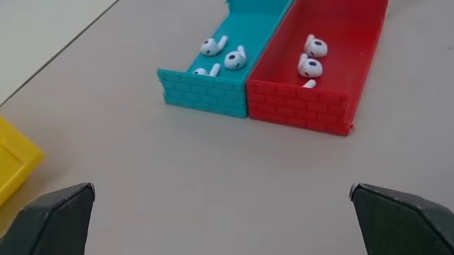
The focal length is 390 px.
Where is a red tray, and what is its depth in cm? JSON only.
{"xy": [297, 106], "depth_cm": 25.3}
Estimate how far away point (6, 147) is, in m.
0.25
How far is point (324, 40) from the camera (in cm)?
31.8
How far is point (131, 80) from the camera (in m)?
0.34
